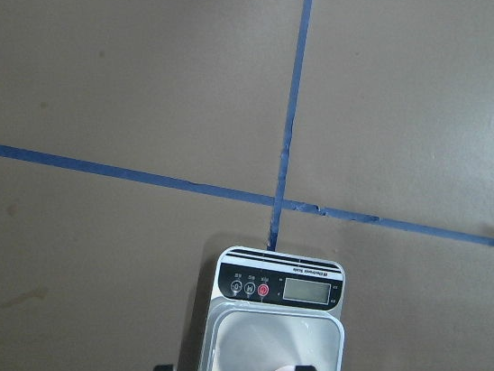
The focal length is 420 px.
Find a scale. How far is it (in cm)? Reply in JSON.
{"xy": [272, 322], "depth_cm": 41.0}
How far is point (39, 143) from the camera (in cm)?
38.1
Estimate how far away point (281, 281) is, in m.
0.430
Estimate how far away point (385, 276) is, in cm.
49.3
